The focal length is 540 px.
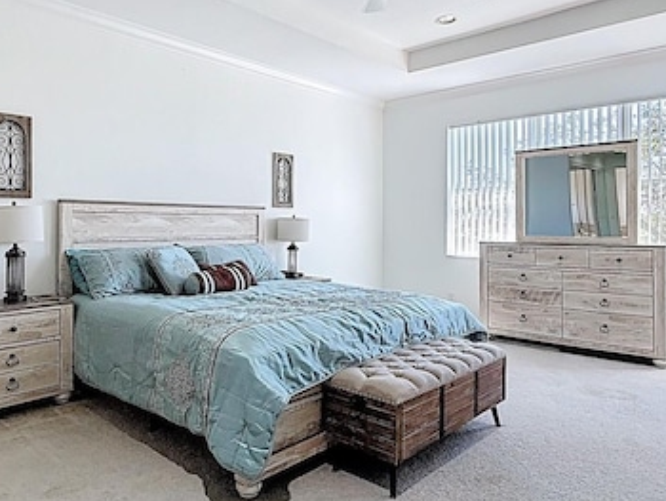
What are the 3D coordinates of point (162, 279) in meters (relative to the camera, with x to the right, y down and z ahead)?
(-1.26, 0.20, 3.82)

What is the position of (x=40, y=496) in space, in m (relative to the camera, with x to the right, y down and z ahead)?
(-1.31, 1.09, 2.30)

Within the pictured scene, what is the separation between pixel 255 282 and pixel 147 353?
1.66 meters

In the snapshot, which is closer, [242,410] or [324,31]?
[242,410]

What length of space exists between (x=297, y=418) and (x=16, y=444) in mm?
1613

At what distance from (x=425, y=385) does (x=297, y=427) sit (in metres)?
0.64

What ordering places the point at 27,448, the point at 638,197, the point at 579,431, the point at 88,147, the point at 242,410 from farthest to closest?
the point at 638,197 > the point at 88,147 > the point at 579,431 > the point at 27,448 > the point at 242,410

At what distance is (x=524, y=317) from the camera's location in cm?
547

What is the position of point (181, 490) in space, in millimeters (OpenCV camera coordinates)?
(-697, 1085, 2411)

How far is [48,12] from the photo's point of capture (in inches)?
144

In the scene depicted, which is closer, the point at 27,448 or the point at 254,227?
the point at 27,448

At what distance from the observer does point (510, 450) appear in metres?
3.00

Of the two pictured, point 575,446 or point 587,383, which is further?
point 587,383

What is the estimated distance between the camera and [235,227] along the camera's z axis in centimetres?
512

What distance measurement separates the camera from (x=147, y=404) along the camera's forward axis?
2842 mm

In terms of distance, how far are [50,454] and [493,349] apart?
8.39 ft

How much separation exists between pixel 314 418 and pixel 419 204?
4.45 m

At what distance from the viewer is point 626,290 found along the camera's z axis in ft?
16.1

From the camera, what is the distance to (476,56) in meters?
5.07

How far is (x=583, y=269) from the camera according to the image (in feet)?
16.8

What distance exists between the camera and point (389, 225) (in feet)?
23.0

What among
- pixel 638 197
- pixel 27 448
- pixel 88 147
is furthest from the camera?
pixel 638 197

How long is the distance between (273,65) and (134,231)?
2191mm
